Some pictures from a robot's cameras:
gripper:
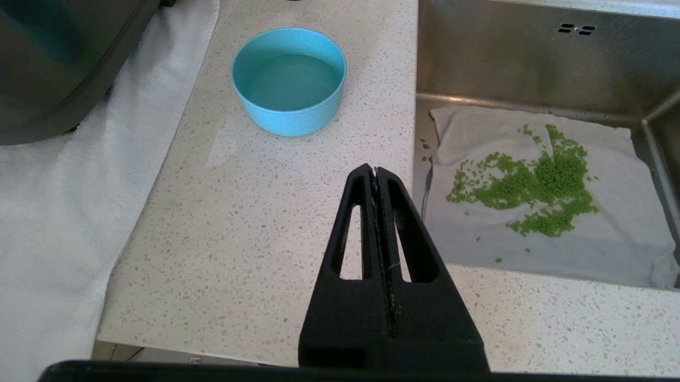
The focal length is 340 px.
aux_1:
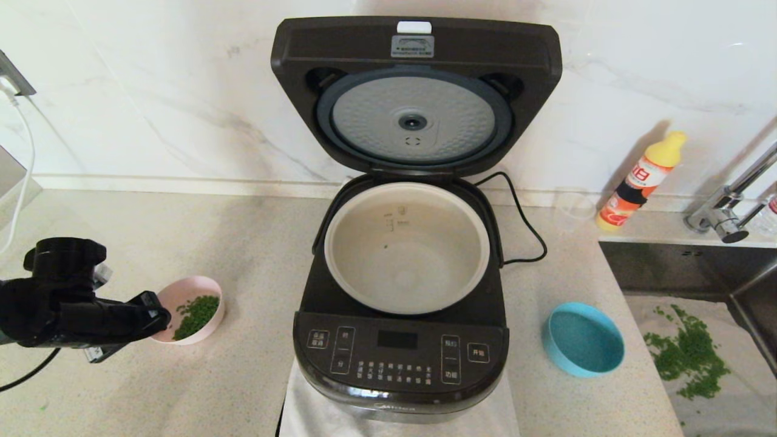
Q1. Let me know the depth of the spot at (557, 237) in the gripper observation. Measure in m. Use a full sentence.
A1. The spot at (557, 237) in the gripper observation lies at roughly 0.483 meters from the camera.

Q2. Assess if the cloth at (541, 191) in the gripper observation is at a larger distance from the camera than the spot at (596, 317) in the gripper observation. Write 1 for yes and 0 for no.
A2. 1

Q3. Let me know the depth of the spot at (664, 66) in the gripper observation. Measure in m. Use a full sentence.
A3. The image puts the spot at (664, 66) in the gripper observation at a depth of 0.502 meters.

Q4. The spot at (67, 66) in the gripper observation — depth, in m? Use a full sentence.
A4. Looking through the camera, the spot at (67, 66) in the gripper observation is about 0.287 meters away.

